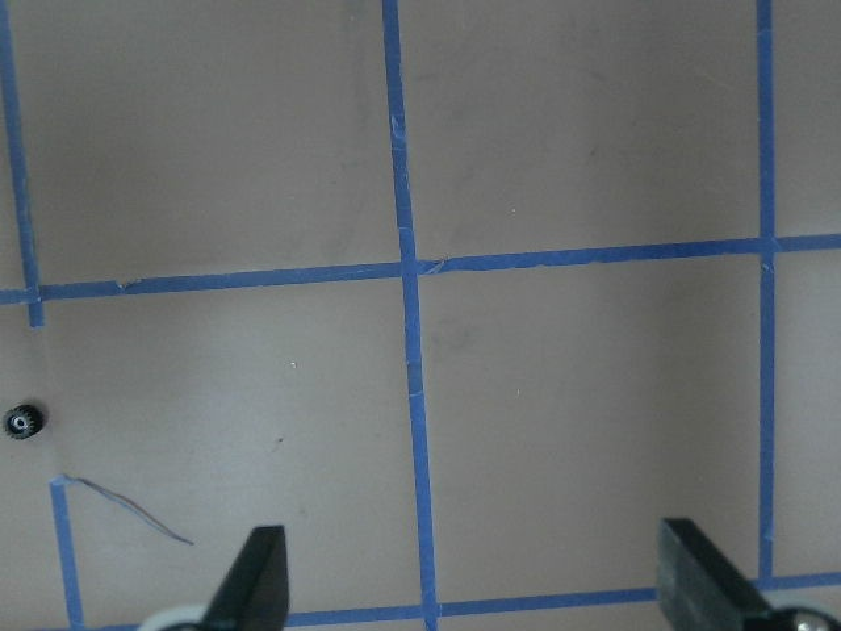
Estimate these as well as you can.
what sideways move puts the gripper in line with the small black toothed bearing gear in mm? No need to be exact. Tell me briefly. About 274mm left, I think.
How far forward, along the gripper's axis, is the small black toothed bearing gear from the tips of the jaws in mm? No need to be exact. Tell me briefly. 235mm more.
